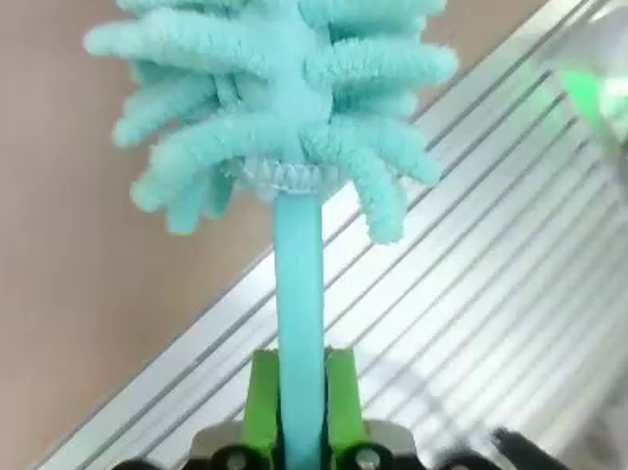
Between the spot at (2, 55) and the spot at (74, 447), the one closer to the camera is the spot at (2, 55).
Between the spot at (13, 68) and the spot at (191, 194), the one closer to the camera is the spot at (191, 194).
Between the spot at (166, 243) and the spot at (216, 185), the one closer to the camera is the spot at (216, 185).
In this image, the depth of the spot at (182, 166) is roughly ten centimetres.
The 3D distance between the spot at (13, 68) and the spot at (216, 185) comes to twenty-two centimetres.
